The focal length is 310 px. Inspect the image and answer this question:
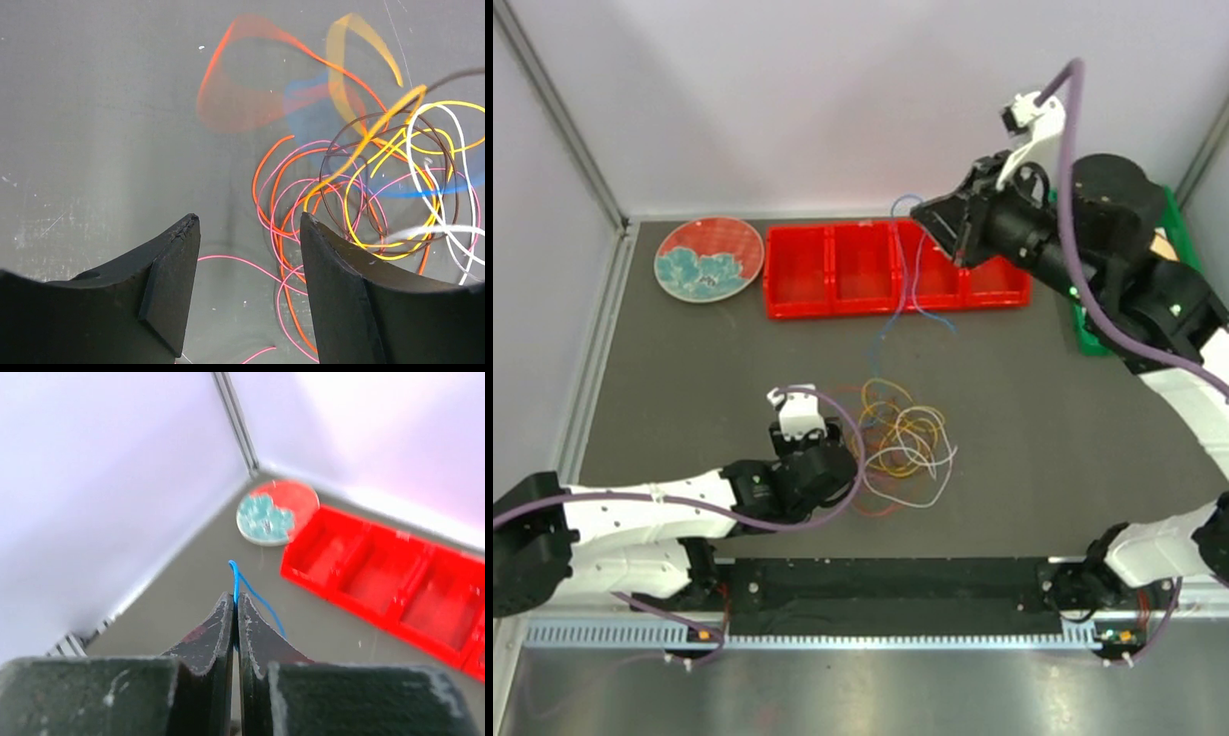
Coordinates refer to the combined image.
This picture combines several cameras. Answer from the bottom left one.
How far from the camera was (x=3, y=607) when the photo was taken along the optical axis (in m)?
0.670

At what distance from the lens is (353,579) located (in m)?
0.652

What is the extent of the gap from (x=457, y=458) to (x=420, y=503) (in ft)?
0.470

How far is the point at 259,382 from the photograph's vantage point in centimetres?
74.3

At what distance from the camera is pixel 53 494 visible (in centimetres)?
64.2

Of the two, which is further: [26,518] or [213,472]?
[213,472]

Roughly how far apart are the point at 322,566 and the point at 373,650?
0.688 ft

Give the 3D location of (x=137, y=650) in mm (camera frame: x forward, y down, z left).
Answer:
(723, 227, 246)

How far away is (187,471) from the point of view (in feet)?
2.825

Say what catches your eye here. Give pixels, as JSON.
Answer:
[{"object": "blue cable", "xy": [236, 576]}]

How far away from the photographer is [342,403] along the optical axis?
2.076 feet

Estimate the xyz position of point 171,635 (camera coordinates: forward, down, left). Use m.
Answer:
(0.718, 0.190, 0.163)

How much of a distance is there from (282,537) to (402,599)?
318 millimetres

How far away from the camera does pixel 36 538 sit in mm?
657

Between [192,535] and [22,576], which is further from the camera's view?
[192,535]

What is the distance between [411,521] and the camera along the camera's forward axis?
2.330 feet

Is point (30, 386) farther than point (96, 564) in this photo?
No

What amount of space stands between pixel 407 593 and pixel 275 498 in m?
0.439
